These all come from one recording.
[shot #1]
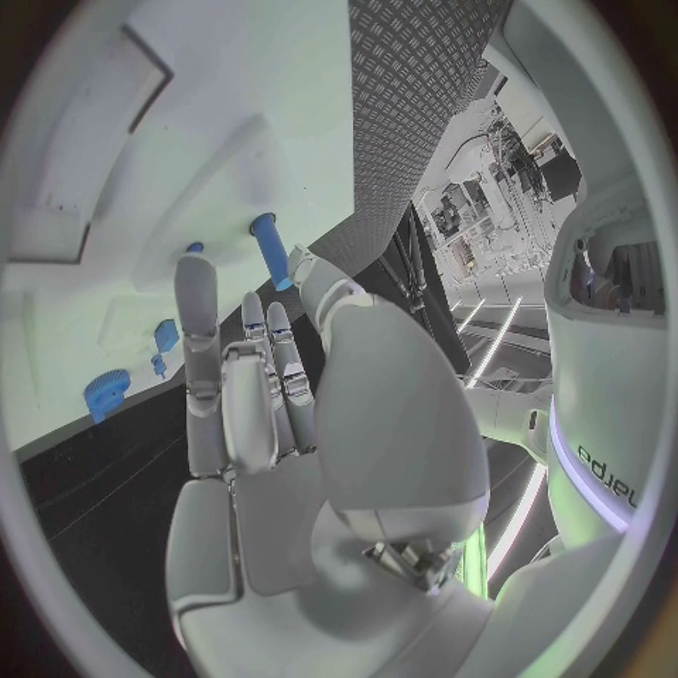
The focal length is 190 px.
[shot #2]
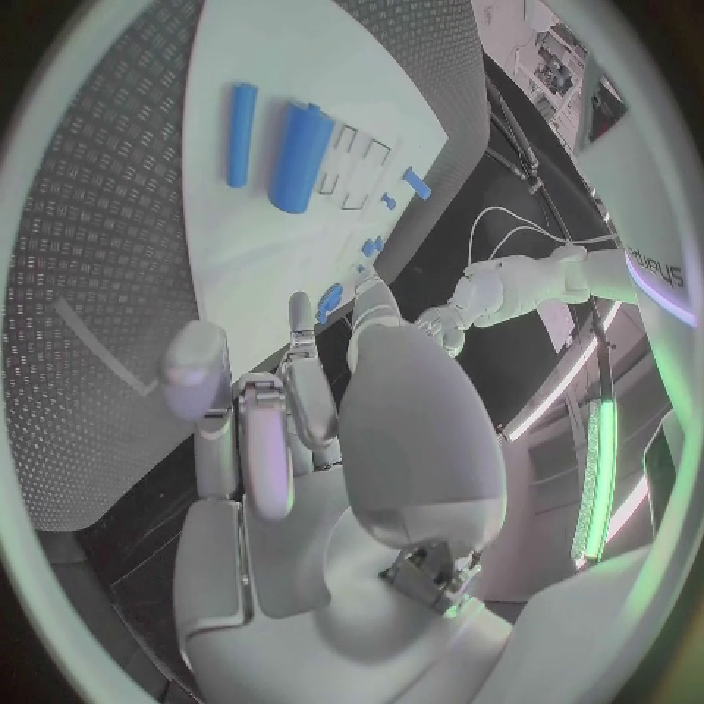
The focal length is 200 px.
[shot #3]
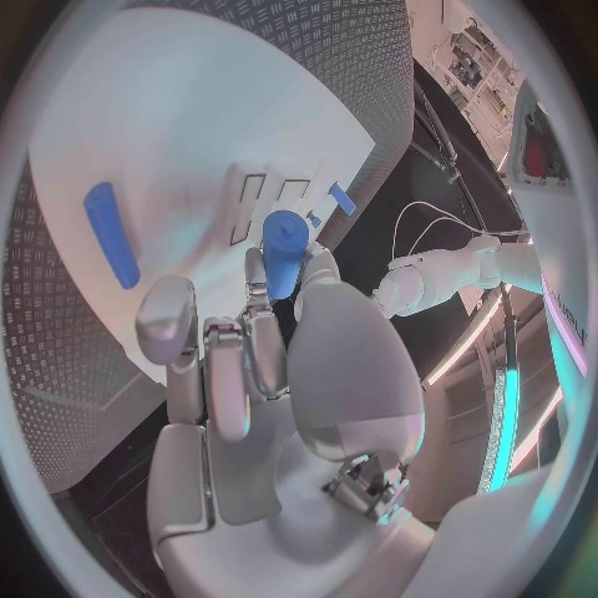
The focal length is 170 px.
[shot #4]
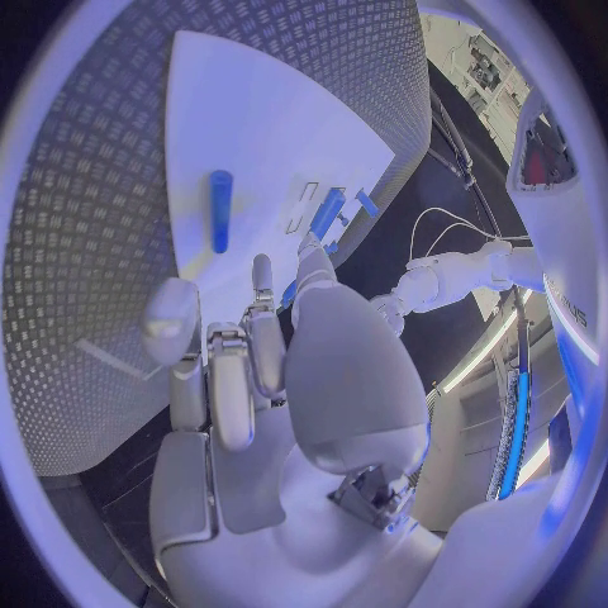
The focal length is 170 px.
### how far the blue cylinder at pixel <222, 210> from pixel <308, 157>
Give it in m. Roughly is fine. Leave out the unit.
0.09

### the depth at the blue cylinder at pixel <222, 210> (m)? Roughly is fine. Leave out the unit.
0.09

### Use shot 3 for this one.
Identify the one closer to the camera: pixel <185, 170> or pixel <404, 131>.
pixel <185, 170>

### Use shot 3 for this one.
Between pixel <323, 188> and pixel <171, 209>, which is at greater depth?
pixel <323, 188>

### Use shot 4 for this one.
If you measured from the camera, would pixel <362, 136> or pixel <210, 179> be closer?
pixel <210, 179>

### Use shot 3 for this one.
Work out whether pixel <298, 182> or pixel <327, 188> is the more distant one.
pixel <327, 188>

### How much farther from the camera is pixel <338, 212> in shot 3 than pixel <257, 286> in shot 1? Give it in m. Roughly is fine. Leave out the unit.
0.15

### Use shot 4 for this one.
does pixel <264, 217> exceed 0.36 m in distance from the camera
nope

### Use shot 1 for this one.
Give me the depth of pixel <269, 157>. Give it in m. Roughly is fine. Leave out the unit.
0.08

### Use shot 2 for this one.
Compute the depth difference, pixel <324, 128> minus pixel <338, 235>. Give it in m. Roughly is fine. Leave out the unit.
-0.16

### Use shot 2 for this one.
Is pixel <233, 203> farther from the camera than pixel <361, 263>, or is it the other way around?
pixel <361, 263>

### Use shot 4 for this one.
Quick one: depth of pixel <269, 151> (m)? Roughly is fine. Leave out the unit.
0.10

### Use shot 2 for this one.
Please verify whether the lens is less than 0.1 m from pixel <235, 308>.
nope

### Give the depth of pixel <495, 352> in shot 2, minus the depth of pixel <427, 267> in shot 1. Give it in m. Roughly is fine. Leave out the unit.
-0.39

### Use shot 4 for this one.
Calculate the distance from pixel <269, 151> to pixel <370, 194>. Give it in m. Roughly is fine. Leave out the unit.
0.32

